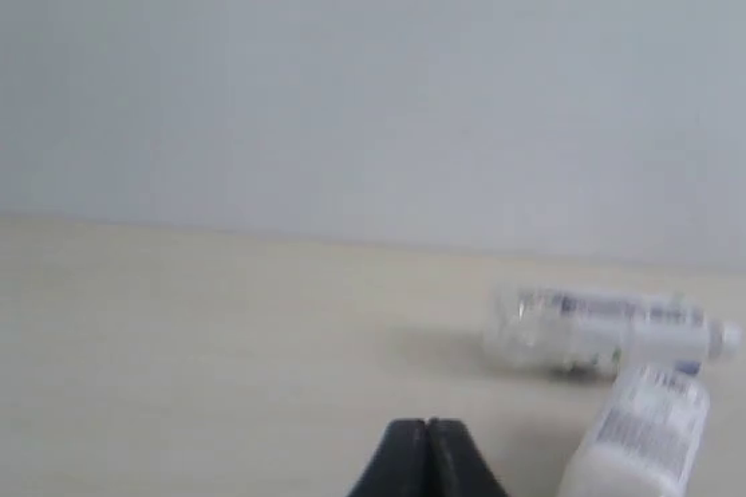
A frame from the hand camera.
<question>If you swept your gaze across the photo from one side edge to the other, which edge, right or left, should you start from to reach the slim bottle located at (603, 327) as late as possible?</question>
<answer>Left</answer>
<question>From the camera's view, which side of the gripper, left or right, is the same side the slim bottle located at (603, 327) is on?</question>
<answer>Right</answer>
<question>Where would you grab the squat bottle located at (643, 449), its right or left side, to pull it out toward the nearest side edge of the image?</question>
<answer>Right</answer>
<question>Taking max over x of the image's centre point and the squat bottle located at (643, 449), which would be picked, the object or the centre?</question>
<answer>The object</answer>
